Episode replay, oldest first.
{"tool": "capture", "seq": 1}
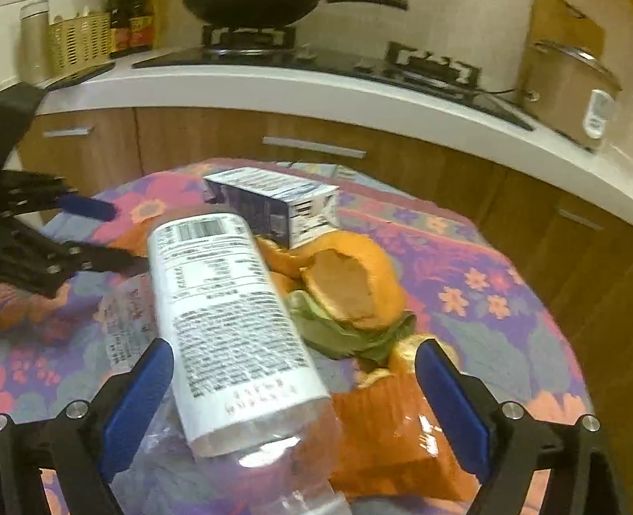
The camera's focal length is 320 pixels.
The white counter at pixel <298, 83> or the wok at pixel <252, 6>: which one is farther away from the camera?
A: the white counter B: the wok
B
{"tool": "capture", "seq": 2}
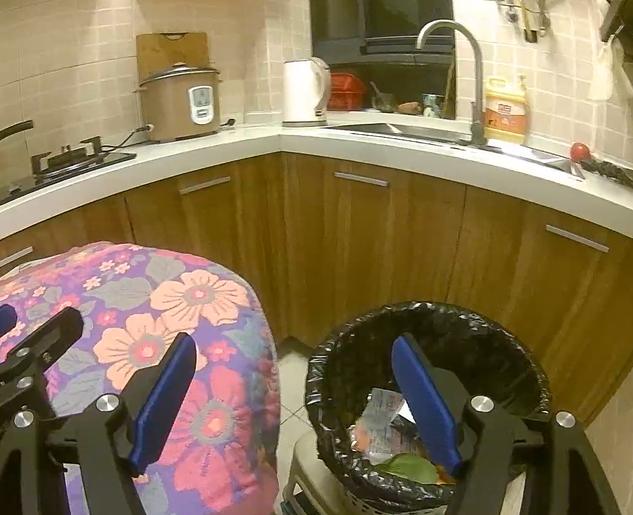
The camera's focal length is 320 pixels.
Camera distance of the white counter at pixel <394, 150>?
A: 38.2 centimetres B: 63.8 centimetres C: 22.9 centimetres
B
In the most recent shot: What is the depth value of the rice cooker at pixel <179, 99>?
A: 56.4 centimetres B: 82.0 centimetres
B
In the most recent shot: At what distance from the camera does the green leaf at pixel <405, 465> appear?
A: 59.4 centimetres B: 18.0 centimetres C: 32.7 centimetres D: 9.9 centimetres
C
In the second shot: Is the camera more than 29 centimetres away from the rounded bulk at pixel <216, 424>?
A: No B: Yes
A
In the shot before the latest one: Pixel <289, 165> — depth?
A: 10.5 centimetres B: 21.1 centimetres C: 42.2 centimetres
C
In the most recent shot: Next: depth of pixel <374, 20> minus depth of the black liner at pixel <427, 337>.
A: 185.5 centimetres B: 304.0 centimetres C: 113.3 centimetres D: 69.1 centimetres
D
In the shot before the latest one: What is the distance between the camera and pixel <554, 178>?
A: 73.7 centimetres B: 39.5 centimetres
B
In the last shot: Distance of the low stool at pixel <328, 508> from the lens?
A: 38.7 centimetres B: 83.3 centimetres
A
